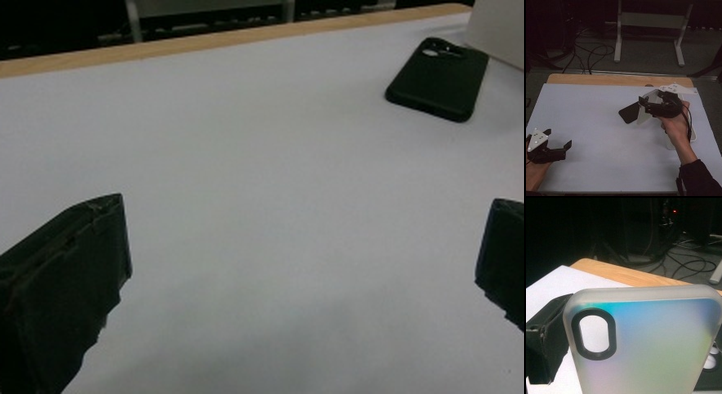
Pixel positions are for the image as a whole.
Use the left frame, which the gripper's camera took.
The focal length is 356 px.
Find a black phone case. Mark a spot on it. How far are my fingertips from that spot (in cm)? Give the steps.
Where the fingertips would meet: pixel (302, 218), depth ≈ 11.2 cm
Black phone case: pixel (437, 79), depth ≈ 34.3 cm
Forward = object depth − fingertip depth = 34.3 − 11.2 = 23.1 cm
Right of the fingertips ≈ 15.4 cm
Down from the fingertips ≈ -12.0 cm
Distance = √(forward² + right² + down²) = √(23.1² + 15.4² + (-12.0)²) = 30.2 cm
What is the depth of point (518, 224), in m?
0.079
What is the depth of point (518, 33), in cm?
37.8
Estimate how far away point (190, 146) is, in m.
0.260
